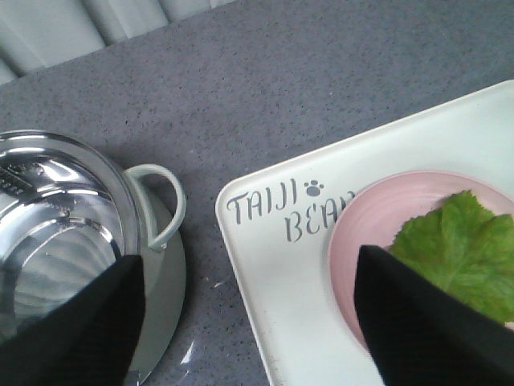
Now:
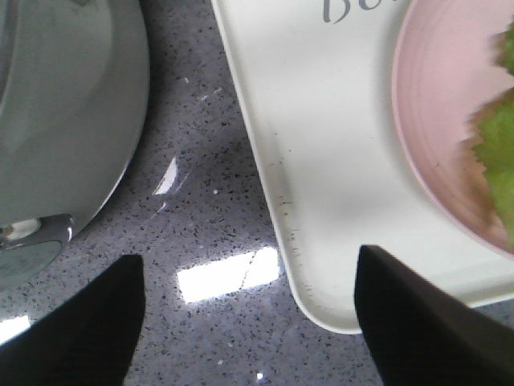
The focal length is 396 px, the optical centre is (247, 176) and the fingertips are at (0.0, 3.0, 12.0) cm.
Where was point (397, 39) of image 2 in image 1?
[328, 245]
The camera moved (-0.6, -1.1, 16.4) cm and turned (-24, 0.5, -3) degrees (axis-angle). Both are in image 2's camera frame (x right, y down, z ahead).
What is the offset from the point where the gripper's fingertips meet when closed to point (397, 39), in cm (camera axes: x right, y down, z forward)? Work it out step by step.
Same point in image 1: (328, 245)
Lens distortion: small
Without the rotation = (328, 245) rotated by (24, -0.5, 3) degrees = (326, 81)
Shift in x = 326 - 397 = -71 px
Pixels from centre = 326 - 247 = 79 px
Depth = (focal length × move right - pixels from centre × move ahead) / shift = (396 × (-0.6) - 79 × 16.4) / (-71) = (-237.6 - 1295.6) / (-71) = -1533.2 / (-71) = 21.6 cm
Right of the camera = (x - centre x) × depth / focal length = (397 - 247) × 21.6 / 396 = 8.2 cm
Down from the camera = (y - centre y) × depth / focal length = (39 - 176) × 21.6 / 396 = -7.5 cm
Offset = (right, down, depth) - fingertips = (8.2, -7.5, 21.6) - (0.0, 3.0, 12.0) = (8.2, -10.5, 9.6) cm
If I closed now, would that point be between the fingertips? no
